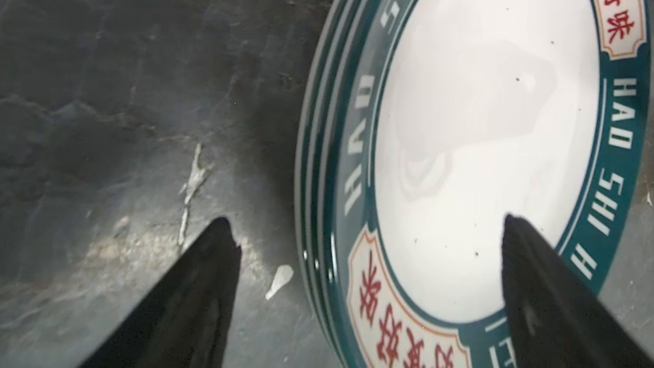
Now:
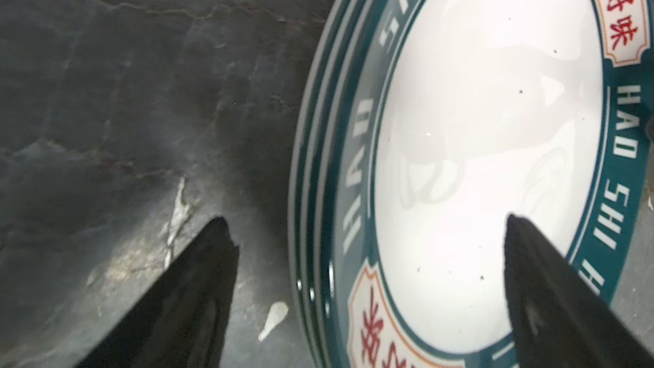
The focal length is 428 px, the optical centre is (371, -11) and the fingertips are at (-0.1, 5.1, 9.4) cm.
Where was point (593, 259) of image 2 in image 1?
[586, 243]
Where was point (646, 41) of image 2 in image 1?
[643, 36]
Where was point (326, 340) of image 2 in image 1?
[329, 304]
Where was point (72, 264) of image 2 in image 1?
[100, 214]
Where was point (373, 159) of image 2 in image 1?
[374, 134]
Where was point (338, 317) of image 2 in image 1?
[339, 276]
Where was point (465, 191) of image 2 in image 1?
[462, 170]
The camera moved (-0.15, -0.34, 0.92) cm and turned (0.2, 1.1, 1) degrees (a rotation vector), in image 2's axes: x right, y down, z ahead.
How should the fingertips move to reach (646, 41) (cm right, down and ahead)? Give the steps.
In image 1: (643, 36)
Lens distortion: small
With the camera's turn undone = (643, 36) rotated by (-0.2, -1.1, -1) degrees = (632, 32)
Shift in x = 632 - 646 = -14 px
Pixels from centre = 632 - 371 = 261 px
Depth = (focal length × move right - pixels from centre × move ahead) / shift = (428 × (-0.15) - 261 × 0.92) / (-14) = (-64.2 - 240.12) / (-14) = -304.32 / (-14) = 21.7 cm
Right of the camera = (x - centre x) × depth / focal length = (646 - 371) × 21.7 / 428 = 13.9 cm
Down from the camera = (y - centre y) × depth / focal length = (41 - (-11)) × 21.7 / 428 = 2.6 cm
From the fingertips = (right, down, depth) - fingertips = (13.9, 2.6, 21.7) - (-0.1, 5.1, 9.4) = (14.0, -2.5, 12.3) cm
Between the fingers? no
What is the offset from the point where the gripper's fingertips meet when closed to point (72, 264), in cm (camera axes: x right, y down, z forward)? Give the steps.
In image 1: (100, 214)
Lens distortion: small
With the camera's turn undone = (100, 214) rotated by (-0.2, -1.1, -1) degrees = (92, 224)
Shift in y = 224 - 264 = -40 px
Pixels from centre = 224 - (-11) = 235 px
Depth = (focal length × move down - pixels from centre × move ahead) / shift = (428 × (-0.34) - 235 × 0.92) / (-40) = (-145.52 - 216.2) / (-40) = -361.72 / (-40) = 9.0 cm
Right of the camera ≈ -6.3 cm
Down from the camera ≈ 5.4 cm
From the fingertips = (right, down, depth) - fingertips = (-6.3, 5.4, 9.0) - (-0.1, 5.1, 9.4) = (-6.2, 0.3, -0.4) cm
Between the fingers? no
